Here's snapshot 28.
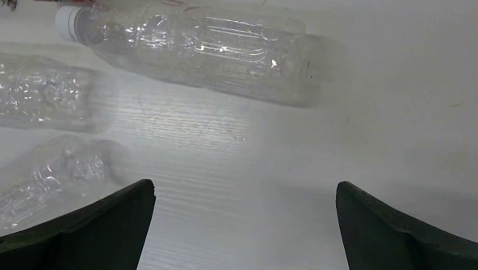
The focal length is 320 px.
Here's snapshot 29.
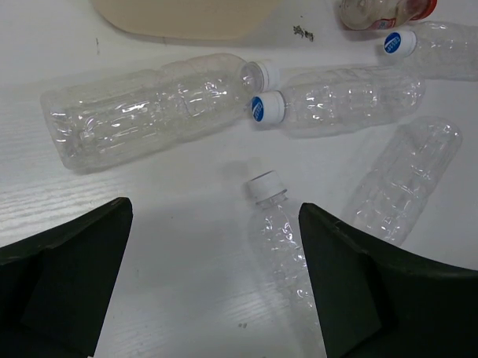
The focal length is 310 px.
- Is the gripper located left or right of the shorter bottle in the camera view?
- Left.
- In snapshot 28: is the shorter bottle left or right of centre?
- Left.
